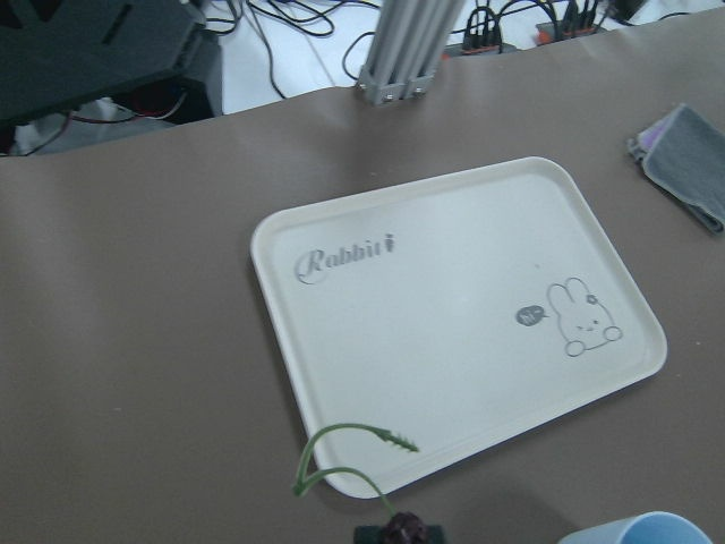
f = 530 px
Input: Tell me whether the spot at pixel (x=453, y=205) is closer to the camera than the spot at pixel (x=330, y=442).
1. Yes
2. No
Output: 2
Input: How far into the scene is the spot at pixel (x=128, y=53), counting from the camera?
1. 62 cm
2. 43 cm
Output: 2
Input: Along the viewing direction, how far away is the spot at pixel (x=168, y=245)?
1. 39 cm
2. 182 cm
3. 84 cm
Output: 1
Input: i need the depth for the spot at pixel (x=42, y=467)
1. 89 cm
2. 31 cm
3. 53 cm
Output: 2
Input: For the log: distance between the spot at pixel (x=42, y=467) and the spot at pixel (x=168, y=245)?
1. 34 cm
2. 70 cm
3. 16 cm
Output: 3
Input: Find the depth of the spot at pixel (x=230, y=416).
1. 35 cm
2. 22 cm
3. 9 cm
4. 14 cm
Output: 1
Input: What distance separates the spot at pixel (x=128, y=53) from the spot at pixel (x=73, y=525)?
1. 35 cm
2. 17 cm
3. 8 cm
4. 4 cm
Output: 1
